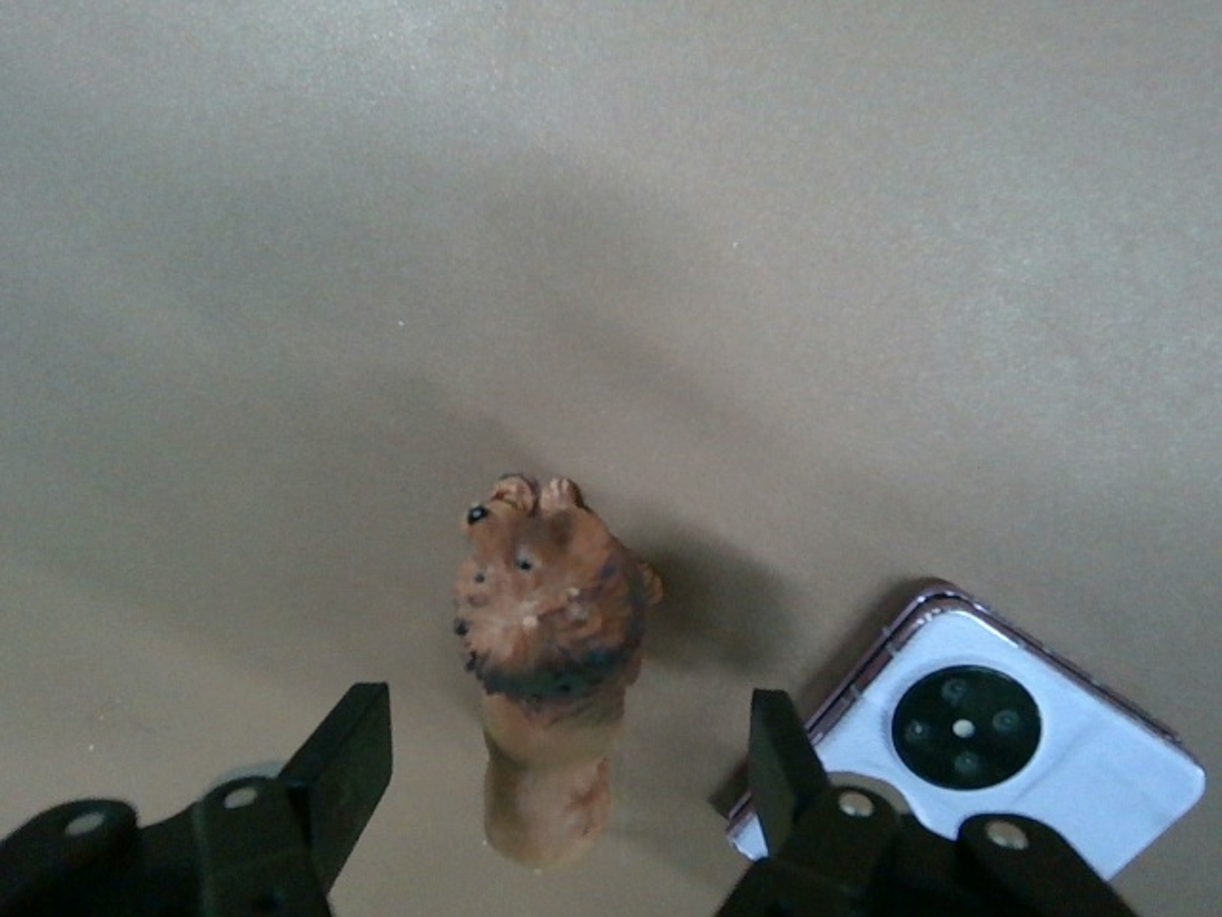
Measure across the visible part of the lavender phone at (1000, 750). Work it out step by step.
Real size ≈ 7.4 cm
Opposite edges: (864, 659), (1144, 847)
Apparent size = √((1144 − 864)² + (847 − 659)²) = 337 px
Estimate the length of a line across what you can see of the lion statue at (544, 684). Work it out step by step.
Real size ≈ 8.3 cm
Opposite edges: (517, 861), (575, 483)
Apparent size = √((575 − 517)² + (861 − 483)²) = 382 px
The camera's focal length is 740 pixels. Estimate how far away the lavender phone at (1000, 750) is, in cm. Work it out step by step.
Distance from the camera = focal length × real size / apparent size = 740 × 7.4 / 337 = 16.2 cm
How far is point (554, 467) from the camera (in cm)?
18.2
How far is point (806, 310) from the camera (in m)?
0.163
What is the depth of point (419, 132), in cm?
16.8
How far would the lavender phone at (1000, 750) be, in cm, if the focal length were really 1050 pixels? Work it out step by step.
Distance from the camera = focal length × real size / apparent size = 1050 × 7.4 / 337 = 23.1 cm
